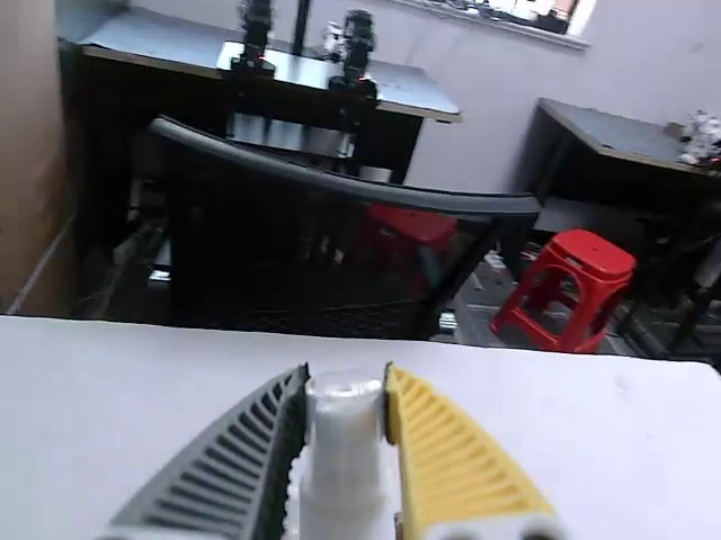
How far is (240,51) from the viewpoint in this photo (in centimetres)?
120.2

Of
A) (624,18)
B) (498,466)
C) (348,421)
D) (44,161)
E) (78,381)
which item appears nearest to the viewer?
(498,466)

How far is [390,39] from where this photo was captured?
213.1 centimetres

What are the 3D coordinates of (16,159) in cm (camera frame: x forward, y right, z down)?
(118.6, -80.3, -26.4)

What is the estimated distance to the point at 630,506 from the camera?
518 mm

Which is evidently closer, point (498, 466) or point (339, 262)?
point (498, 466)

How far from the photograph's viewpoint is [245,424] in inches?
3.97

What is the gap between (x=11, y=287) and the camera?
46.39 inches

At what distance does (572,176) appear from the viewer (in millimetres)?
2385

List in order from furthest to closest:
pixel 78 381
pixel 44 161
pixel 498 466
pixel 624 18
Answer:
pixel 624 18 > pixel 44 161 > pixel 78 381 > pixel 498 466

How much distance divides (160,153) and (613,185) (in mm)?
2355

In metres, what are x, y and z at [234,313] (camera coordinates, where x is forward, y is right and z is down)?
(0.828, -0.206, 0.067)

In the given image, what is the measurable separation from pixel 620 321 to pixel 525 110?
106.8 centimetres

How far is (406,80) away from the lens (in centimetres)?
204.0

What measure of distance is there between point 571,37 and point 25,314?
228.1cm

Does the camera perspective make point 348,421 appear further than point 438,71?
No

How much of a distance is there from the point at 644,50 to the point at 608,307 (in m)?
1.222

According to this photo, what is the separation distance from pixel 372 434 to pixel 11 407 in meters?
0.475

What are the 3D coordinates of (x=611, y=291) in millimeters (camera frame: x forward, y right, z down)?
(1772, 867, 68)

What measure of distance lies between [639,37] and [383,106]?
52.93 inches

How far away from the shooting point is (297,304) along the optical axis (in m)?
0.817

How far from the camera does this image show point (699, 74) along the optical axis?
2.363 meters

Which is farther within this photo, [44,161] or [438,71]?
[438,71]
